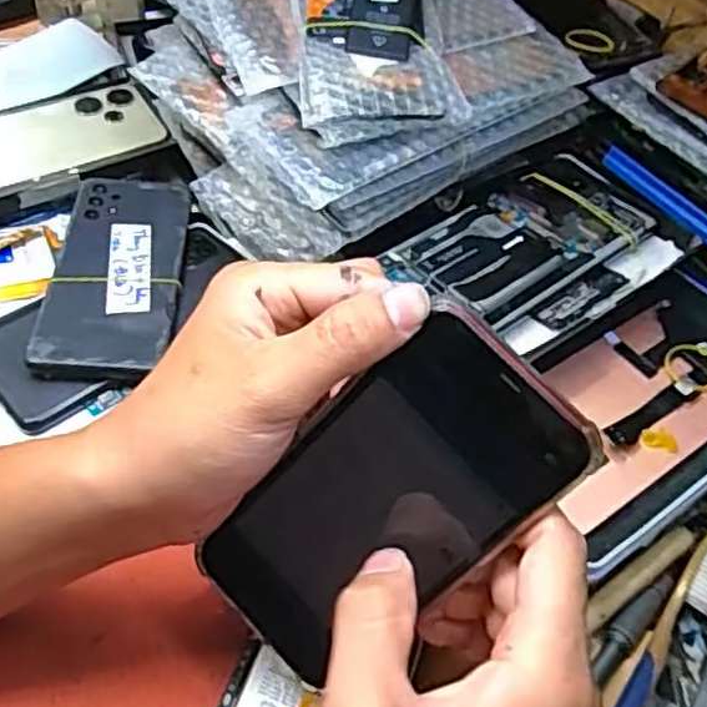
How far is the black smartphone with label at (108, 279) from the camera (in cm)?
46.8
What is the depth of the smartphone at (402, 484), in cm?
28.5
